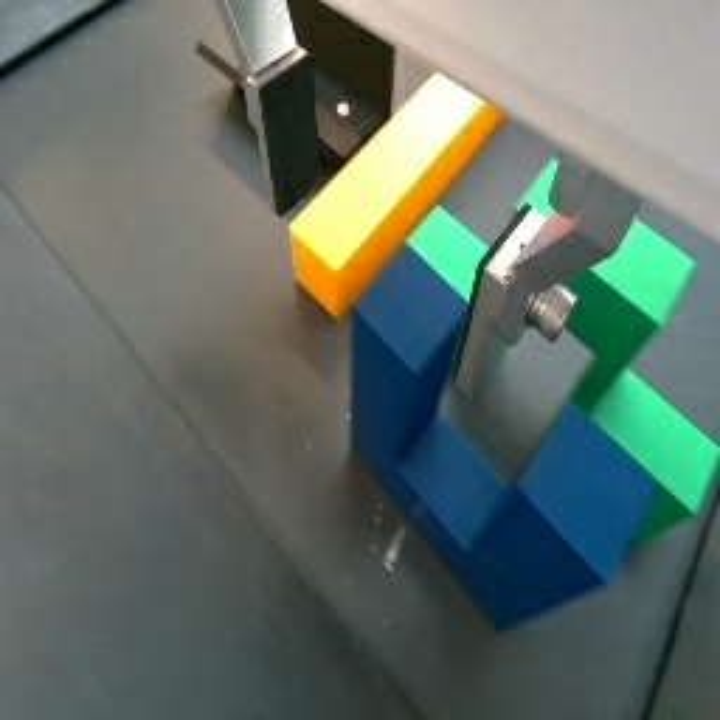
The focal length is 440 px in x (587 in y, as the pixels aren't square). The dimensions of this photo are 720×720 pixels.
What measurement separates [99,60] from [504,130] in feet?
1.12

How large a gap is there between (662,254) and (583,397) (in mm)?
55

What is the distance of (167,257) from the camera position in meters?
0.29

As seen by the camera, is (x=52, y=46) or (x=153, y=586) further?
(x=52, y=46)

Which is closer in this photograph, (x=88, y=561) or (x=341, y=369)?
(x=88, y=561)

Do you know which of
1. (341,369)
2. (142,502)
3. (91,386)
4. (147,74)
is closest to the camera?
(142,502)

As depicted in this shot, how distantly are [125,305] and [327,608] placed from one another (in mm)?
189

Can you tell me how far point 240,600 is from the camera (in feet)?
0.58

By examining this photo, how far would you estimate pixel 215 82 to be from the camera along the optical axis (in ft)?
1.18

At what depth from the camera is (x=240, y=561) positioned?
191mm

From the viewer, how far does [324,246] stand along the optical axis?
0.804 feet

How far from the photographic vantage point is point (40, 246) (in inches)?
10.94

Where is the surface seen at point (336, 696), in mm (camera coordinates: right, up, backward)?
(-6, -98, -170)

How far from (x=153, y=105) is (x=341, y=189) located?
0.19 meters

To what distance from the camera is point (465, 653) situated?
20.1 cm

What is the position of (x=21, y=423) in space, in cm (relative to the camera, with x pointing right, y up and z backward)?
(-13.9, -2.0, -18.2)

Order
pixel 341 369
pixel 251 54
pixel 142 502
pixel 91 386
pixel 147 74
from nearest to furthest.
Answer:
pixel 251 54 < pixel 142 502 < pixel 91 386 < pixel 341 369 < pixel 147 74

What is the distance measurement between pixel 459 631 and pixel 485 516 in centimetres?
4.8

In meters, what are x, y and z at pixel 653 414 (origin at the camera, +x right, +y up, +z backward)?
(0.137, -0.019, -0.197)

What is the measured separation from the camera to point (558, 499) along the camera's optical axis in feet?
0.42

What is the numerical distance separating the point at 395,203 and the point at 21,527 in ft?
0.69

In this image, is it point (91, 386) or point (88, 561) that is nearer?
point (88, 561)

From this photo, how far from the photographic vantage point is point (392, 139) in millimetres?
279
